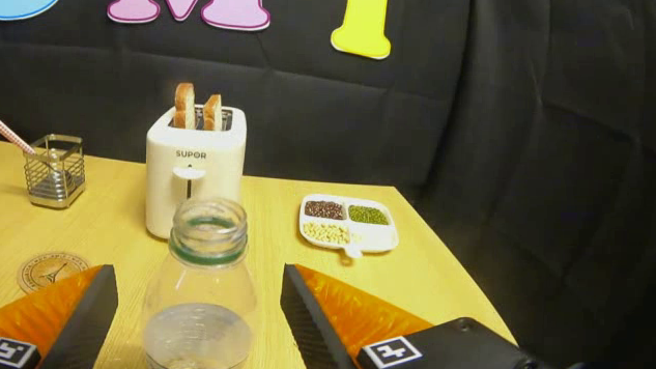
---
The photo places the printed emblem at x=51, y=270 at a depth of 26.3 centimeters.
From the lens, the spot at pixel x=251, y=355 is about 28.0 centimeters away.
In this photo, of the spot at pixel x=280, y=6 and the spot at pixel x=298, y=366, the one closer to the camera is the spot at pixel x=298, y=366.
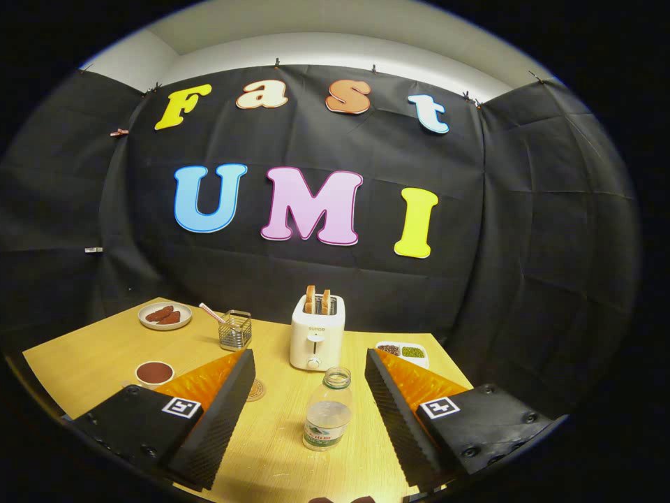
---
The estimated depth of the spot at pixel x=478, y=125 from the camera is 83.3 centimeters.
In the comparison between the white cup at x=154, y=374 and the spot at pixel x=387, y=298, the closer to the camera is the white cup at x=154, y=374.
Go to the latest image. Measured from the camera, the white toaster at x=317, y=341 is 45.9 centimeters away.
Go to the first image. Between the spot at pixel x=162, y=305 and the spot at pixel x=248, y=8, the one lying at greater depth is the spot at pixel x=248, y=8.
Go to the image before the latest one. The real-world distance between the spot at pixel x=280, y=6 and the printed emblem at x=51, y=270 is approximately 69.2 centimeters.
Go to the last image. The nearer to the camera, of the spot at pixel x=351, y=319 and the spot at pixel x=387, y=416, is the spot at pixel x=387, y=416.
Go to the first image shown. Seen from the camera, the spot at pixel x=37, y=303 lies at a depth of 8.1 centimeters.
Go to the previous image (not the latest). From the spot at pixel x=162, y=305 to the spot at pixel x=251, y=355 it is 18.7 centimeters.
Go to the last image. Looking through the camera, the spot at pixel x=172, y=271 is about 79.8 centimeters away.
